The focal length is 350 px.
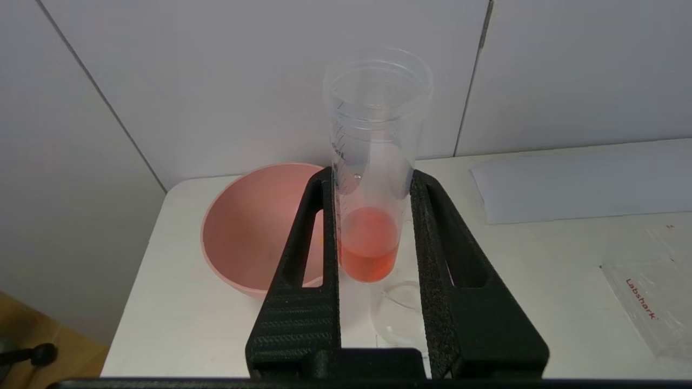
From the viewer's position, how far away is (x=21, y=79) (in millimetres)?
342

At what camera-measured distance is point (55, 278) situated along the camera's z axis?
63.7cm

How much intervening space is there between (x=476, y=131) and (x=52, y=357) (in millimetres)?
1397

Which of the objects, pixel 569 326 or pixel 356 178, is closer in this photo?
pixel 356 178

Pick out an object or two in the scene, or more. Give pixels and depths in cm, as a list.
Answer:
- tube (373, 161): 10.7 cm

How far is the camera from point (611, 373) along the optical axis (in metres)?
0.291

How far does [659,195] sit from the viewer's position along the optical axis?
404 millimetres

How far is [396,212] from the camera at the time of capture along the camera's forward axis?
12.5 centimetres

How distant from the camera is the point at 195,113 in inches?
15.54

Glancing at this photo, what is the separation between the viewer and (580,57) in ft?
1.223

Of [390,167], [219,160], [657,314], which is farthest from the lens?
[219,160]

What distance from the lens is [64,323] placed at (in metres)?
0.791

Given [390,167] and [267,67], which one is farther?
[267,67]

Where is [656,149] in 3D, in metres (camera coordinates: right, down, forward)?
(0.409, -0.055, 0.451)

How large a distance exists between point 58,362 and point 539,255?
1407 millimetres

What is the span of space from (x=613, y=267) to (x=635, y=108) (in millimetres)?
219

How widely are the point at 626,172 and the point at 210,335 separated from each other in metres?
0.517

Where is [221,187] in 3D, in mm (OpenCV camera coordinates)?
(-160, -6, 462)
